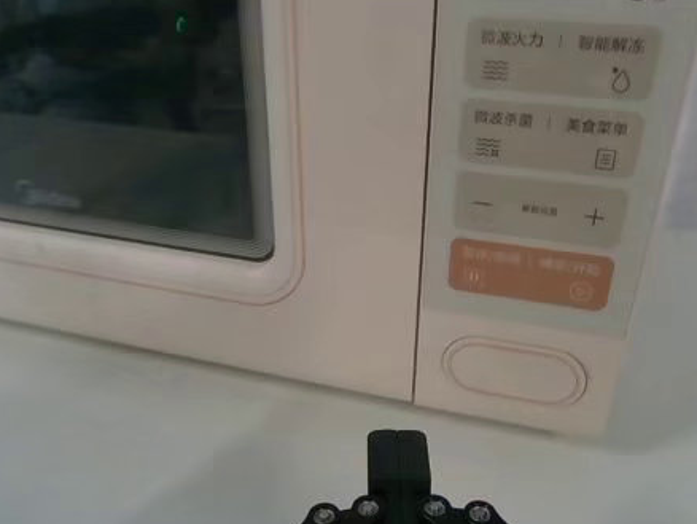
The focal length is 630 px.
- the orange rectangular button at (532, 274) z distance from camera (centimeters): 23
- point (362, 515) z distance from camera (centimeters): 14
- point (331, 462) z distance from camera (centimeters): 27
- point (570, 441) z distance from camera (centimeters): 28
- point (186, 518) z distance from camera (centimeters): 25
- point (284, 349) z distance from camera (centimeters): 29
